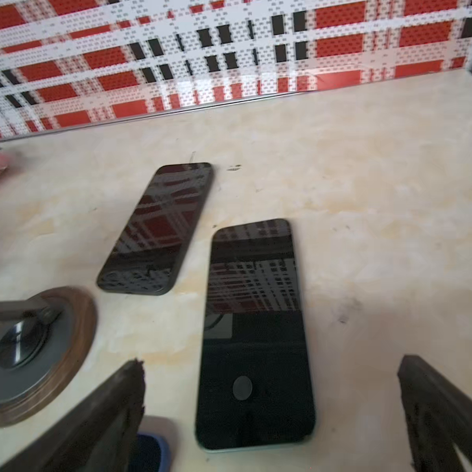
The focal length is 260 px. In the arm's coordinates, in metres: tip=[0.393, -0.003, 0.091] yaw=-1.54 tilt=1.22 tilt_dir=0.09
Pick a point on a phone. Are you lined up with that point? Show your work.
Phone: pixel (142, 264)
Where the gripper would land, going straight down: (289, 420)
Gap right in the image: about -0.121 m
Gap up in the image: about 0.110 m
Image right, in the arm's axes = (cos(yaw), sin(yaw)) = (cos(-1.54), sin(-1.54)) = (0.031, -1.000)
Image up, in the arm's axes = (-sin(yaw), cos(yaw)) = (1.000, 0.031)
Move = gap right * image right + gap up * image up = -0.121 * (0.031, -1.000) + 0.110 * (1.000, 0.031) = (0.106, 0.124) m
Goal = tip + move = (0.393, -0.003) + (0.106, 0.124) = (0.499, 0.121) m
Length of the move = sqrt(0.106^2 + 0.124^2) = 0.163 m
Lined up (within 0.02 m)? 0.163 >= 0.02, so no
